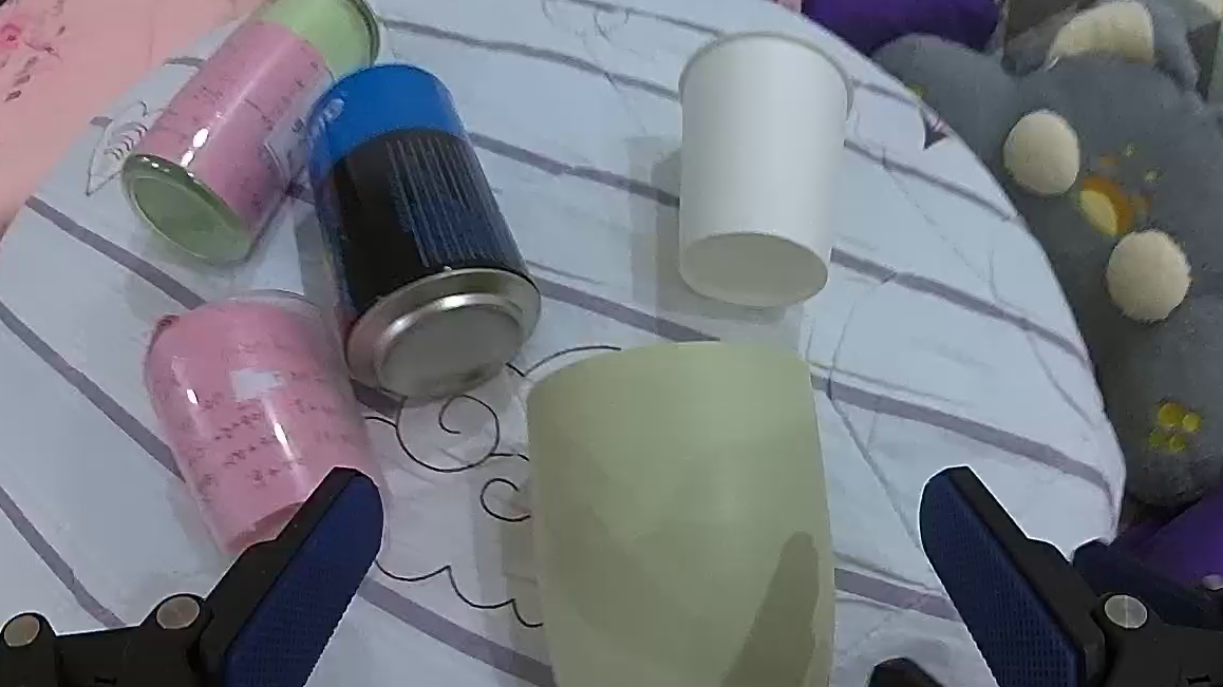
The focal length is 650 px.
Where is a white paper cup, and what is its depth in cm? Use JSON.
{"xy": [757, 168], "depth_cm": 21.3}
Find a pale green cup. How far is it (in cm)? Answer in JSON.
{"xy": [683, 564], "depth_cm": 12.2}
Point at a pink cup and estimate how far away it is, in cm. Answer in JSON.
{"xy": [256, 416], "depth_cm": 14.7}
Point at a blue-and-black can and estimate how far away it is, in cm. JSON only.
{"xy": [425, 236], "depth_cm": 18.0}
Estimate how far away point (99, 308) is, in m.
0.215
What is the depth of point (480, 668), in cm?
16.2
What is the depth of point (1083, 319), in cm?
58.2
